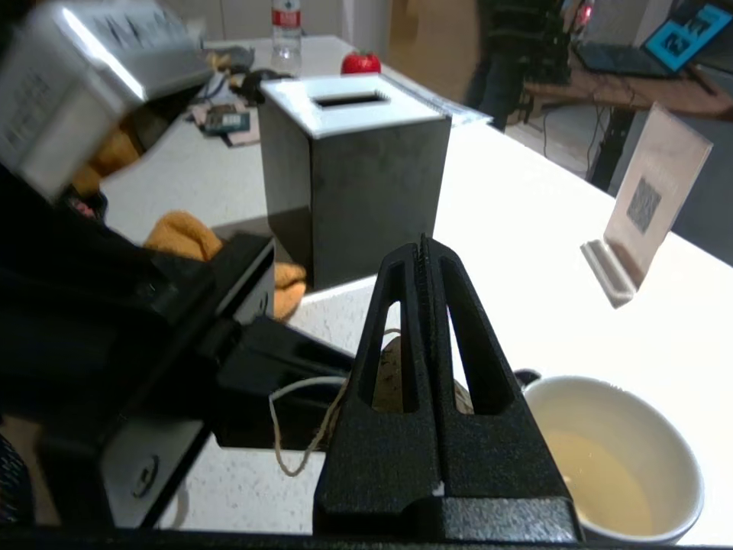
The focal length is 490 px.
Input: Which is nearer to us in this shot, the spot at pixel <650, 50> or the mug at pixel <615, 458>?
Output: the mug at pixel <615, 458>
Input: Check whether the distance from the camera to the spot at pixel <181, 431> exceeds 10 centimeters. Write 1 for yes and 0 for no.
Output: 1
Input: Please tell me the depth of the spot at pixel <489, 479> as seen from the camera. In cm, please.
Output: 7.0 centimeters
Input: farther from camera: the spot at pixel <219, 483> than the spot at pixel <601, 216>? Write 1 for yes and 0 for no.
Output: 0
Input: Need to know the nearer one: the spot at pixel <355, 283> or the spot at pixel <75, 351>.
Output: the spot at pixel <75, 351>
